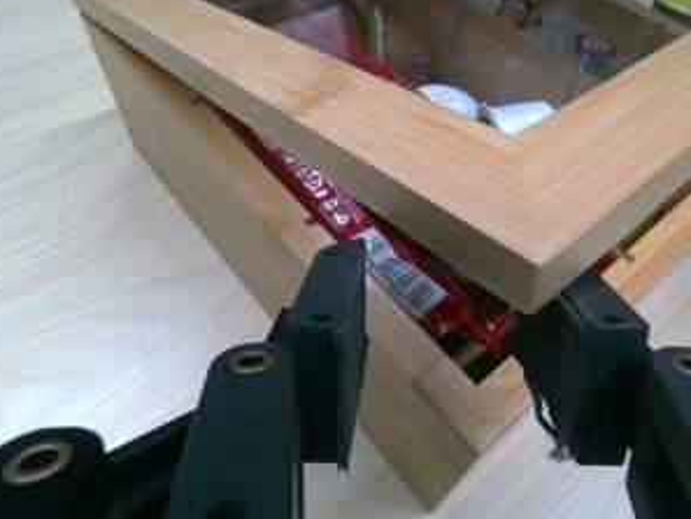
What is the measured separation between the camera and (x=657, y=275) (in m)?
0.144

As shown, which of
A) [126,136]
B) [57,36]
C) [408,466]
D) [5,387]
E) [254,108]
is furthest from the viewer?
[57,36]

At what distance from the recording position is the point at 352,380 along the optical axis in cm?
8.2

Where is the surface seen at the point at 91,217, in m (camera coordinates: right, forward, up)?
(-0.118, 0.249, 0.020)

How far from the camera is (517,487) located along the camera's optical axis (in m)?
0.177

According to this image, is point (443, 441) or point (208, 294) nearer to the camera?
point (443, 441)

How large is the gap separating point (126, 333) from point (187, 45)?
12.3 centimetres

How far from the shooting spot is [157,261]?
0.234 m

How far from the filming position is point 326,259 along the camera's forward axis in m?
0.095

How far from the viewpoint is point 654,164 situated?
7.7 centimetres

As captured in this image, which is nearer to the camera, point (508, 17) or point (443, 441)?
point (443, 441)

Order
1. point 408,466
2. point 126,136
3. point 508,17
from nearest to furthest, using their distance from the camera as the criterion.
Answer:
point 408,466 → point 508,17 → point 126,136

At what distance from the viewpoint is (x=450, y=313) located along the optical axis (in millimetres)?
148

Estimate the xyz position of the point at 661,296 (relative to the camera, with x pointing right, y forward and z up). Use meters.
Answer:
(0.151, 0.225, -0.018)

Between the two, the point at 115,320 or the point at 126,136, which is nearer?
the point at 115,320

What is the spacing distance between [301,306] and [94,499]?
3.6 cm

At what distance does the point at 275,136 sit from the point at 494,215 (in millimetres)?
54

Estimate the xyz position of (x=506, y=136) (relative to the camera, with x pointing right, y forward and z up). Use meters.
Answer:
(0.028, 0.085, 0.021)

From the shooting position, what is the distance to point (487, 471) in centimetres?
18.1

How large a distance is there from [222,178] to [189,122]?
2.5 centimetres

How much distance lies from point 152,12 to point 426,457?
165 millimetres

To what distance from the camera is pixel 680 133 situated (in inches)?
3.24

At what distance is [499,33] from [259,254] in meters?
0.152
